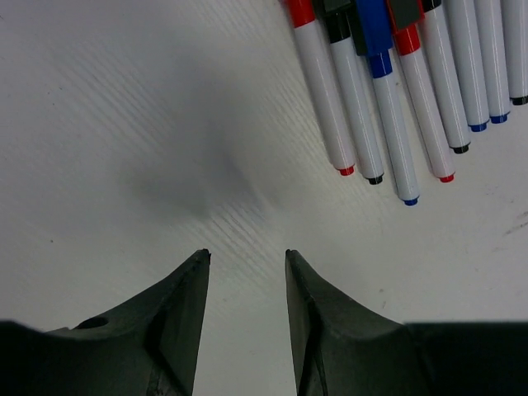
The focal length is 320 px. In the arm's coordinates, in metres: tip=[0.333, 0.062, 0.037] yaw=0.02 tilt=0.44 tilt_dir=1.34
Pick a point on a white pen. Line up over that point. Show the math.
White pen: pixel (459, 14)
Spot straight below the gripper: (247, 226)
Gap right in the image ≈ 0.092 m
Gap up in the image ≈ 0.101 m
Image right, in the arm's axes = (cos(yaw), sin(yaw)) = (cos(0.02), sin(0.02)) = (1.000, 0.020)
Image up, in the arm's axes = (-sin(yaw), cos(yaw)) = (-0.020, 1.000)
Move = gap right × image right + gap up × image up = 0.092 × (1.000, 0.020) + 0.101 × (-0.020, 1.000) = (0.090, 0.103) m
Goal = tip + move = (0.333, 0.062) + (0.090, 0.103) = (0.423, 0.165) m
Length of the move = √(0.090² + 0.103²) = 0.137 m
Lined up already (within 0.02 m)? 0.137 ≥ 0.02, so no
